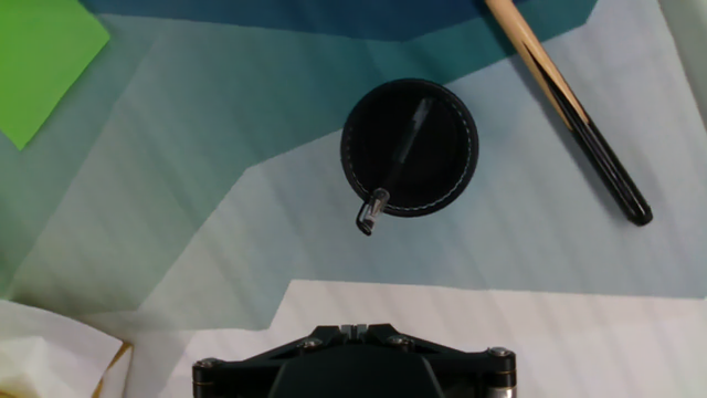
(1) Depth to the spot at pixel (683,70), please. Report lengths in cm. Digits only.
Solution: 38.8
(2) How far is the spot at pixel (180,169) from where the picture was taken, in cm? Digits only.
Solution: 44.7
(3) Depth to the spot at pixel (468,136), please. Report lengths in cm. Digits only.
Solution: 33.0
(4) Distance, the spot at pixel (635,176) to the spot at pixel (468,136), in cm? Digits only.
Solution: 17.4
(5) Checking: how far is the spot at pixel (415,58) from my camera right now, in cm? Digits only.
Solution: 40.6
